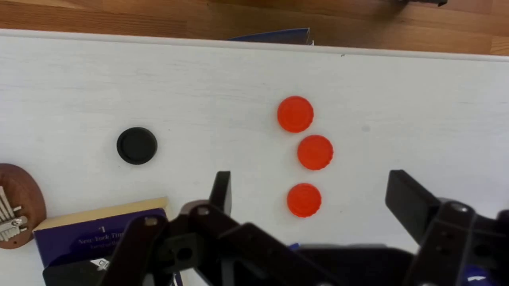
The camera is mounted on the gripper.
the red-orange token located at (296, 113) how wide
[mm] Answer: 32 millimeters.
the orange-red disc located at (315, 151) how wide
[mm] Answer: 33 millimeters.
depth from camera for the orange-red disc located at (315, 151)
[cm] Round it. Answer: 26 centimeters.
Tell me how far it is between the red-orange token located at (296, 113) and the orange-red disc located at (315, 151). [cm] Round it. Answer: 4 centimeters.
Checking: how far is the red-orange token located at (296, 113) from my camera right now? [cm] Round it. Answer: 25 centimeters.
